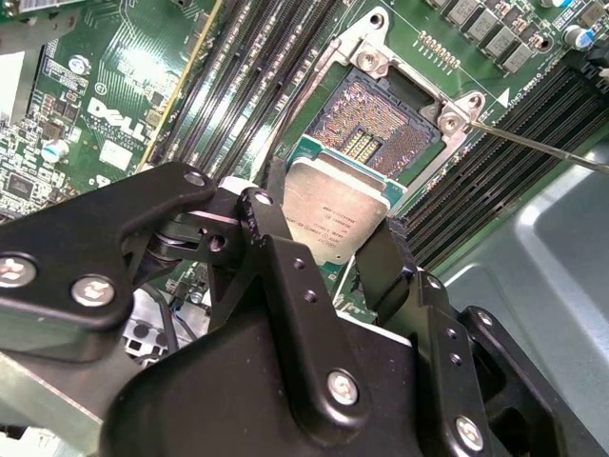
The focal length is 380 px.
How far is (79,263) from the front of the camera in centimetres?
6.5

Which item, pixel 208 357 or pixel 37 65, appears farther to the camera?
pixel 37 65

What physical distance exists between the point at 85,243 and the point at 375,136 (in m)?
0.133

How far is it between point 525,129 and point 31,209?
25.1cm

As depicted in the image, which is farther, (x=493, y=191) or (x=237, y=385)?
(x=493, y=191)

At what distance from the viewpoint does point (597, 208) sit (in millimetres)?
167

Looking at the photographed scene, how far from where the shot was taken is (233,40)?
0.493ft

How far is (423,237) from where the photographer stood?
0.206 metres

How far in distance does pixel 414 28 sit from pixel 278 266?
0.119 meters

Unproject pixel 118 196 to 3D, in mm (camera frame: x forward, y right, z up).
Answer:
(85, -42, 7)

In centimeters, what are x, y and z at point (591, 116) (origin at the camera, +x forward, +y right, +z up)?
(16.3, 12.6, 4.8)

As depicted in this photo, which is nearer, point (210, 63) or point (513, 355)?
point (513, 355)

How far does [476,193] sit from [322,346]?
153 millimetres

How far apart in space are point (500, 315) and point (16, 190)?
9.88 inches

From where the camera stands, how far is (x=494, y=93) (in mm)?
162

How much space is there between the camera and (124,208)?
0.082 m

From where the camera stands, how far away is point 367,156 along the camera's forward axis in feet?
0.583

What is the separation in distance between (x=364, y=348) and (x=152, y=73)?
143 millimetres

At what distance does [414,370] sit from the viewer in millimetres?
85

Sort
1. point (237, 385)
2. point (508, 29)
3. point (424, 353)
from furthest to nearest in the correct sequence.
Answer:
point (508, 29) → point (424, 353) → point (237, 385)

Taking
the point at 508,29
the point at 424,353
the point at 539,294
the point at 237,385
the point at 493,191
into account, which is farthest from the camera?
the point at 493,191

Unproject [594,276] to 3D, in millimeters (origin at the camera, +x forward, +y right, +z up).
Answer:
(153, 119, -21)

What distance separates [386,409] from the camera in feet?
0.236
